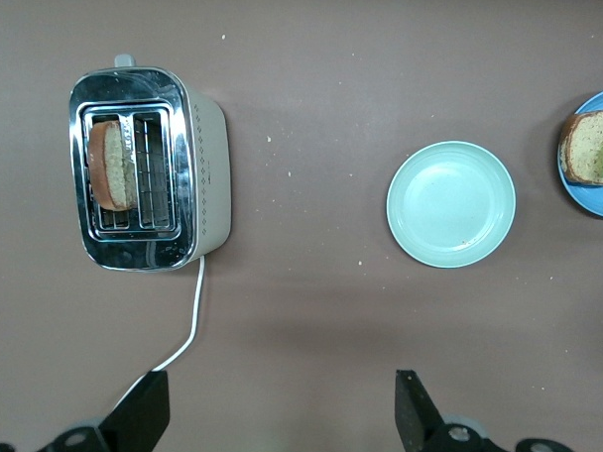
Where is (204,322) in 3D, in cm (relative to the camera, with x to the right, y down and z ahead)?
(-16.9, 16.9, 67.1)

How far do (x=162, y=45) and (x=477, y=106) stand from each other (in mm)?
513

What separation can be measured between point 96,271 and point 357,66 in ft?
1.845

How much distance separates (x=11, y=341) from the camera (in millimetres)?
707

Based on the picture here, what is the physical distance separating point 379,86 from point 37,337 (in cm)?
74.7

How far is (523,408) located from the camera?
64.0 cm

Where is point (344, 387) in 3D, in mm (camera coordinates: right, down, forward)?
(75, 282, 663)

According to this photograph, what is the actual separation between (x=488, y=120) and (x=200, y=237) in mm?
471

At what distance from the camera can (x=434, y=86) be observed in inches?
23.58

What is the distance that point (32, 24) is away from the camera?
2.102 feet

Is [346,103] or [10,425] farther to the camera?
[10,425]

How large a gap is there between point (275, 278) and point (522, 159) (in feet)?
1.450

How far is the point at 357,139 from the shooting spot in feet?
2.024

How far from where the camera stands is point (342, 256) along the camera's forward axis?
25.14 inches

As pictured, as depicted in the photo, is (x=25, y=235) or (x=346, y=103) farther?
(x=25, y=235)

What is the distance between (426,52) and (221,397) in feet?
2.221

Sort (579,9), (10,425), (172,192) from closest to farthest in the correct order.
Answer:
(172,192)
(579,9)
(10,425)

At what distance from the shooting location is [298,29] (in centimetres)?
60.7

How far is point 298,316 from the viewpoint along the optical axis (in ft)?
2.152

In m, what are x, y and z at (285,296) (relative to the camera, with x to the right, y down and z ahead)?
(-0.028, 0.121, 0.654)

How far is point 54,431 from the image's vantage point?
72.0 cm

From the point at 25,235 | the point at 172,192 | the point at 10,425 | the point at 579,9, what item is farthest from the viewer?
the point at 10,425
